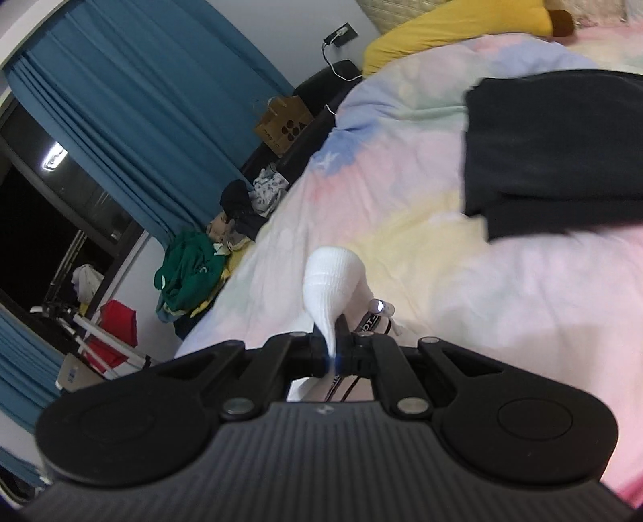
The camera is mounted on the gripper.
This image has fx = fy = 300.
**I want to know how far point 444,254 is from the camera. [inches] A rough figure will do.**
It's 16 in away.

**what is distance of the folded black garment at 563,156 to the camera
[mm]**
Close to 263 mm.

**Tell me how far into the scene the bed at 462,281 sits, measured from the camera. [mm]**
Maybe 359 mm.

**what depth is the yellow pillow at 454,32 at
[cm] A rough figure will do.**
Roughly 60 cm.

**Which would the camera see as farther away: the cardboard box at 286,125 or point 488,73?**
The more distant is the cardboard box at 286,125.

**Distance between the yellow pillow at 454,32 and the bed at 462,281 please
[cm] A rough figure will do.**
About 71 cm apart.

